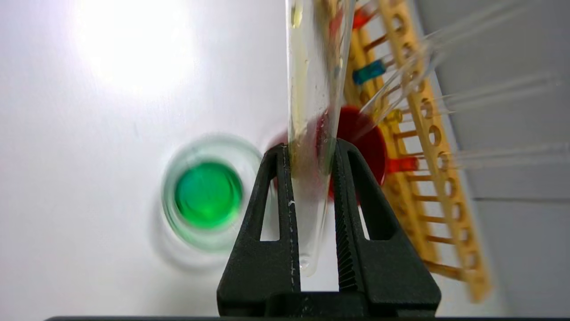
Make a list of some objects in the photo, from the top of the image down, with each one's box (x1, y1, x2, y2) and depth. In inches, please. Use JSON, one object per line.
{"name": "yellow test tube rack", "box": [344, 0, 491, 302], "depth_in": 17.1}
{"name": "red cup", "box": [271, 105, 419, 185], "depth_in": 10.1}

